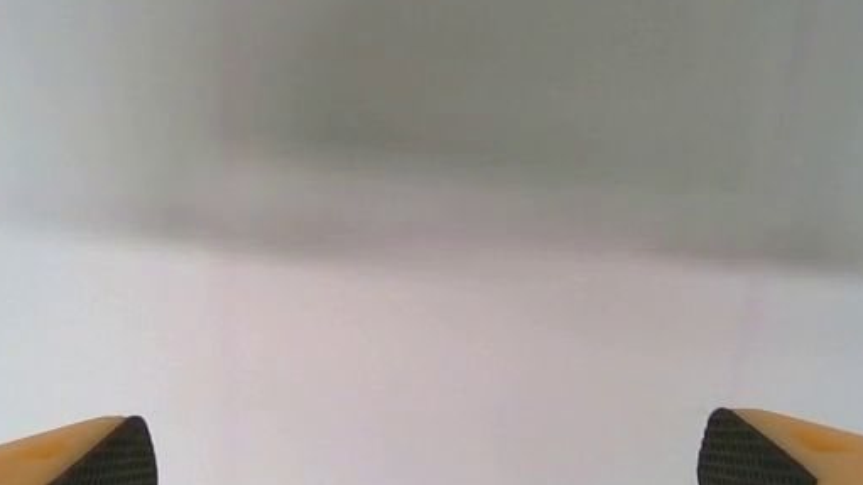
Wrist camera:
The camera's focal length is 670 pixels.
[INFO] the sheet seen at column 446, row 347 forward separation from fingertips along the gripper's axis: 3.8 cm
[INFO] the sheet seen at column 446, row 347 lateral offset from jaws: 0.5 cm right
